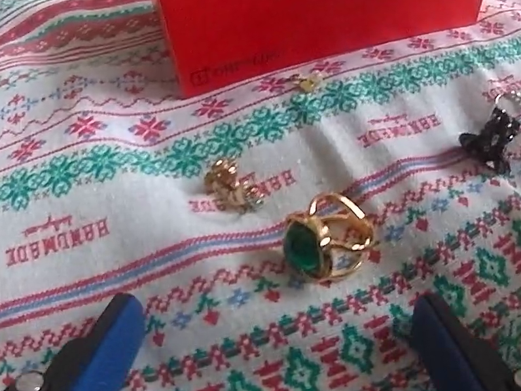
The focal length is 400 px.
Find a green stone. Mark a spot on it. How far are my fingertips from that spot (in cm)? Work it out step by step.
Where the fingertips would meet: pixel (275, 299), depth ≈ 13.1 cm
Green stone: pixel (301, 250), depth ≈ 12.0 cm
Ahead = object depth − fingertip depth = 12.0 − 13.1 = -1.1 cm
Right of the fingertips ≈ 0.8 cm
Down from the fingertips ≈ -1.8 cm
Total distance = √(ahead² + right² + down²) = √((-1.1)² + 0.8² + (-1.8)²) = 2.3 cm
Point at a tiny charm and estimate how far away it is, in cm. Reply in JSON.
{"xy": [232, 191], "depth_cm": 14.5}
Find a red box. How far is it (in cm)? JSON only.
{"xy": [239, 22], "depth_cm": 15.8}
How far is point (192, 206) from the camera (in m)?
0.14
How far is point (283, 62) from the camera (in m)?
0.18
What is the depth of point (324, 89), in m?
0.17
